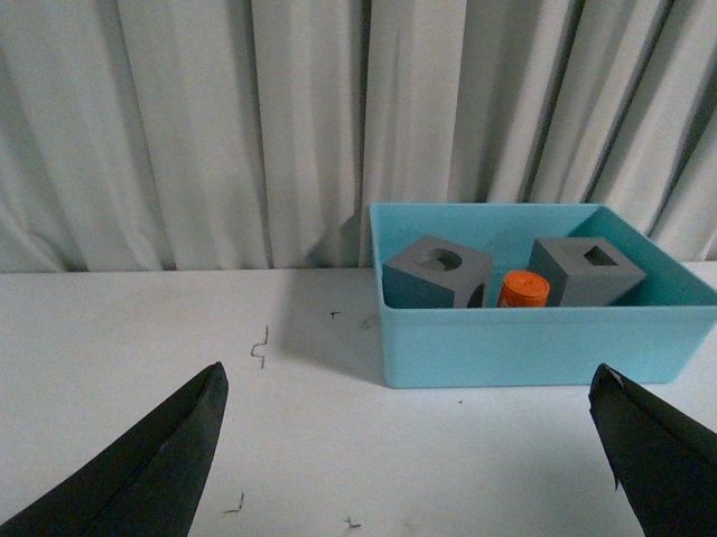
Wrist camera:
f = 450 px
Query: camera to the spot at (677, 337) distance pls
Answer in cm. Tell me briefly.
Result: Around 41.1 centimeters.
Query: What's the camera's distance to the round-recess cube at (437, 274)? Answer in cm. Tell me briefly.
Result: Around 46.6 centimeters.
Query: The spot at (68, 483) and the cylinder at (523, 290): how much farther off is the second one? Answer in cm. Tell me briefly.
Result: The cylinder at (523, 290) is 38.2 centimeters farther back.
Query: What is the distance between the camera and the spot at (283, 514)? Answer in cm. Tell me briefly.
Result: It's roughly 33.7 centimeters from the lens.
